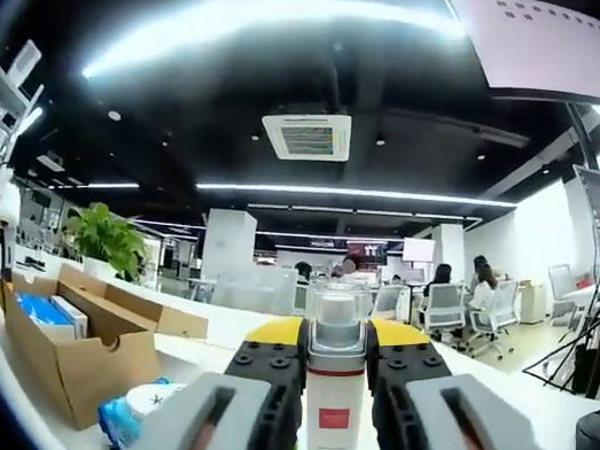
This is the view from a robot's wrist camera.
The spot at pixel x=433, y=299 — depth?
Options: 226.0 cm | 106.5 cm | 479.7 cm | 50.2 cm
226.0 cm

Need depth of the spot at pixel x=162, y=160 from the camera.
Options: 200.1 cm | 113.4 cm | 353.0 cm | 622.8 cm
353.0 cm

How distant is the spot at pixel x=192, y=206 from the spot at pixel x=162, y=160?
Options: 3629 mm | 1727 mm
1727 mm

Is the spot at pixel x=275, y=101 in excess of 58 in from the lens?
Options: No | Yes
Yes

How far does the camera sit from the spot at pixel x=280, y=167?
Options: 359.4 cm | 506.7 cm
359.4 cm

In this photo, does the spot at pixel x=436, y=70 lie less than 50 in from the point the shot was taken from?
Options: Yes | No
No

